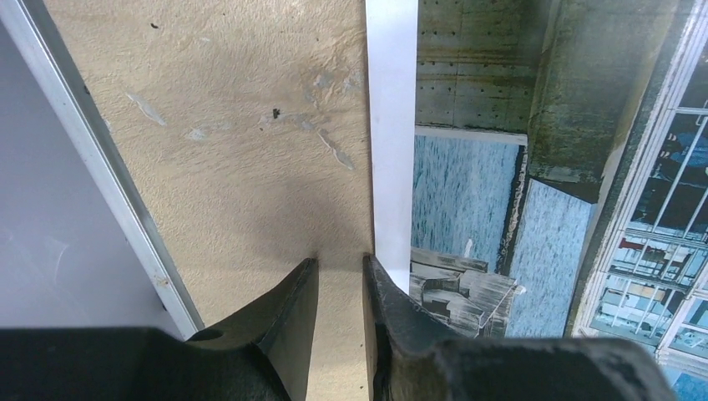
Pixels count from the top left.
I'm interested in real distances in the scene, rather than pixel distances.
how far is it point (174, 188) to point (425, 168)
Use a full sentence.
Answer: In the real scene, point (174, 188) and point (425, 168) are separated by 9.1cm, point to point.
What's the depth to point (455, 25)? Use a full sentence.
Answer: From where the picture was taken, point (455, 25) is about 10.1cm away.
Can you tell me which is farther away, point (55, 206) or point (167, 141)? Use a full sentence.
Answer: Comparing point (55, 206) with point (167, 141), the object at greater depth is point (55, 206).
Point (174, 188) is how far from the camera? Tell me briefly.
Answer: The distance between the lens and point (174, 188) is 13.0cm.
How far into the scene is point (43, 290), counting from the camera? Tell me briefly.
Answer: From the viewpoint of this photo, point (43, 290) is 15.0cm away.
